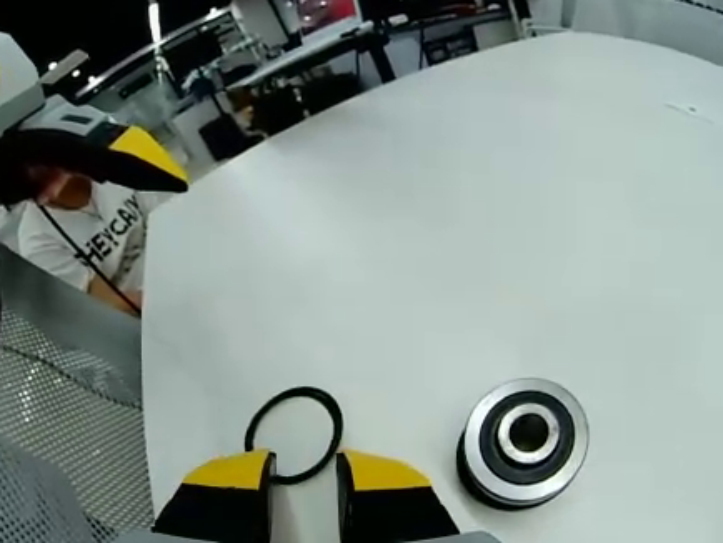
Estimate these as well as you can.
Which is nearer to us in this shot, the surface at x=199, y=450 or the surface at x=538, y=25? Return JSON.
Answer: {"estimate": "surface at x=199, y=450"}
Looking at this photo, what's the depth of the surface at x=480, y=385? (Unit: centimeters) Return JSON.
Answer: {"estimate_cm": 12.8}
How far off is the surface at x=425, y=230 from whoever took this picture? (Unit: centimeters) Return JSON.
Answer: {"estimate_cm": 20.9}
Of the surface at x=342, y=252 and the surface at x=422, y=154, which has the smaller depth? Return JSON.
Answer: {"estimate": "surface at x=342, y=252"}
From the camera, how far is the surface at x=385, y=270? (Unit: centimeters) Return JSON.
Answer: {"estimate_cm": 19.3}
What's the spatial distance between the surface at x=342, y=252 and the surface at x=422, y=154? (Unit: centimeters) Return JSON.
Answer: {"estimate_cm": 13.3}
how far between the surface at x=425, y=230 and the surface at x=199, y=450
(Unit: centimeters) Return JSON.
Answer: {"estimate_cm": 17.2}
